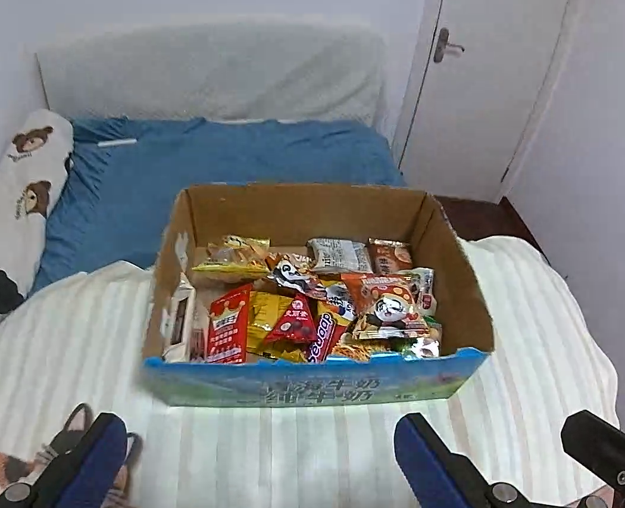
Based on this photo, what's the distance between the long bear-print pillow @ (0, 243) and the open brown cardboard box @ (318, 290)? Round it.
=> The vector from the long bear-print pillow @ (0, 243) to the open brown cardboard box @ (318, 290) has a length of 0.95 meters.
Can you tell how far the open brown cardboard box @ (318, 290) is from the camera? Round it.
=> The camera is separated from the open brown cardboard box @ (318, 290) by 0.43 meters.
Check whether the distance from the camera to the spot at (302, 221) exceeds 0.36 meters. Yes or no?
=> yes
Tell me which of the long bear-print pillow @ (0, 243) and the spot at (365, 7) is more distant from the lens.
=> Of the long bear-print pillow @ (0, 243) and the spot at (365, 7), the more distant from the viewpoint is the spot at (365, 7).
Please report the distance between the lens and the cream striped blanket @ (291, 475). Round it.
=> The distance from the camera to the cream striped blanket @ (291, 475) comes out to 0.31 meters.
which one is more distant the spot at (3, 233) or the spot at (565, 216)
=> Of the spot at (3, 233) and the spot at (565, 216), the more remote from the camera is the spot at (565, 216).
Please report the distance between the lens and the spot at (496, 267). Round it.
=> The camera depth at the spot at (496, 267) is 0.52 meters.
What is the distance between the camera and the spot at (439, 134)? Round it.
=> As far as I can tell, the spot at (439, 134) is 1.87 meters from the camera.
